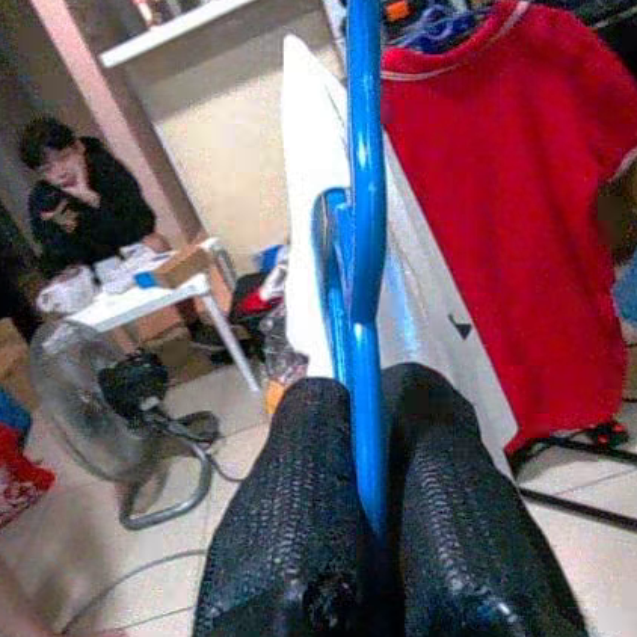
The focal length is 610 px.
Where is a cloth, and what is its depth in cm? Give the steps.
Position in the image: (510, 126)
Edges: (482, 23), (621, 385)
Apparent size = √((621 - 482)² + (385 - 23)²) = 388 px
Actual size ≈ 58.2 cm
Distance from the camera = focal length · actual size / apparent size = 610 · 58.2 / 388 = 91.5 cm
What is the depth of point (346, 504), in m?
0.065
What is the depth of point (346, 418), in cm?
7.7
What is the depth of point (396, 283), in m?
0.157
